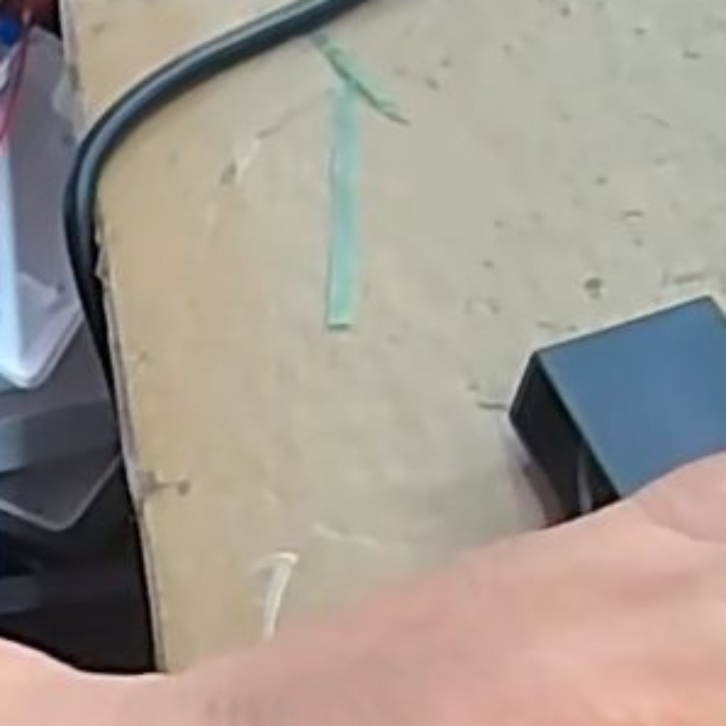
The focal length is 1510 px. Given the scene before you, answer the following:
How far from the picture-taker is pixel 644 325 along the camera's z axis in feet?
0.667

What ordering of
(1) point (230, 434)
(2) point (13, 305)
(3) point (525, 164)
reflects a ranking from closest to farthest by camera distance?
(1) point (230, 434), (3) point (525, 164), (2) point (13, 305)

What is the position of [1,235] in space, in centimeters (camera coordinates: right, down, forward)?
(-10.1, -3.6, 43.4)

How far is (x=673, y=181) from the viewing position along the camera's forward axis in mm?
239

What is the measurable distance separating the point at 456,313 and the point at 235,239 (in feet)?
0.121

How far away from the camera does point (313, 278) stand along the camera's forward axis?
0.230 meters

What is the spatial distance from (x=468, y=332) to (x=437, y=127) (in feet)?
0.132

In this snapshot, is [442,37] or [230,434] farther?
[442,37]

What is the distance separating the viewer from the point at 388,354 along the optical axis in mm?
223

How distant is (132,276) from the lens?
23.2 centimetres

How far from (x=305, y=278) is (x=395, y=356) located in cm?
1.9

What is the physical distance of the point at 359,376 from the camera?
221 mm

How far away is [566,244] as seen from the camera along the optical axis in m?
0.232

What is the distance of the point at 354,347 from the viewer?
224 millimetres

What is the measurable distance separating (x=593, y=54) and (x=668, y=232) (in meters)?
0.038

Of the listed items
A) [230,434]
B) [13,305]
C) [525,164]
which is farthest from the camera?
[13,305]

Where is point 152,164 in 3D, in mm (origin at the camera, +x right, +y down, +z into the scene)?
(-33, -31, 244)

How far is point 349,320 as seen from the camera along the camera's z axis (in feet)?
0.739

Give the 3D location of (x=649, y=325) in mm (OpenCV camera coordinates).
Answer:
(39, -5, 204)

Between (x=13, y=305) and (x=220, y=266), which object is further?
(x=13, y=305)

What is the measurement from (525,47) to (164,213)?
67 millimetres
